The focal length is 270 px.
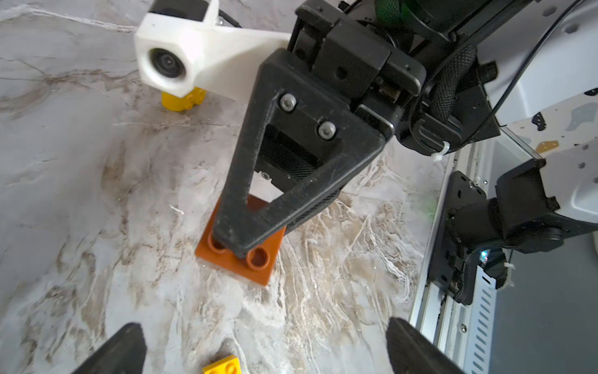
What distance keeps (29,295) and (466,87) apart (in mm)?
376

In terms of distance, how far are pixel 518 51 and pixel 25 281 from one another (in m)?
0.404

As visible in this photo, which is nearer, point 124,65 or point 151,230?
point 151,230

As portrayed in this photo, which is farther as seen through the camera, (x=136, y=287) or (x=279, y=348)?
(x=279, y=348)

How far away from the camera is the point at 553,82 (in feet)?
0.631

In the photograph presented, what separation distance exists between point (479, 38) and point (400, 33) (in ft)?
0.141

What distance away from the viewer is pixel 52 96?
10.31 inches

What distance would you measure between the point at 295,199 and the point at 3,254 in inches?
10.99

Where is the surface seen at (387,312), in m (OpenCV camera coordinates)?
(0.108, 0.147, 0.359)

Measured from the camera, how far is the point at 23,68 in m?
0.258

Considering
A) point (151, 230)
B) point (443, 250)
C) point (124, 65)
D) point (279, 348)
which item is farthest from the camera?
point (443, 250)

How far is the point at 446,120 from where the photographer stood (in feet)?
0.689

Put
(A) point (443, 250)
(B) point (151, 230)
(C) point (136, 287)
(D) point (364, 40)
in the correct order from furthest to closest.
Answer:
(A) point (443, 250) > (B) point (151, 230) > (C) point (136, 287) > (D) point (364, 40)

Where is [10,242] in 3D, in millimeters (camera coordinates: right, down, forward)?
(-257, 46, 211)

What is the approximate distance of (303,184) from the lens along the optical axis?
11.0 cm

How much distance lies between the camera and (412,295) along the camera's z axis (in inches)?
15.16

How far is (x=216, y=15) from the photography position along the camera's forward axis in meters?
0.149

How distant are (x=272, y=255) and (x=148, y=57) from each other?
12.1 centimetres

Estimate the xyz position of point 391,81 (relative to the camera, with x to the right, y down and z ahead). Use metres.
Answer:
(0.040, -0.044, 0.126)

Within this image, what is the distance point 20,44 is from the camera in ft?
0.865

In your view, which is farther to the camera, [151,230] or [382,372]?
[382,372]

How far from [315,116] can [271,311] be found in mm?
236

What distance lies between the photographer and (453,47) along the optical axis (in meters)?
0.176
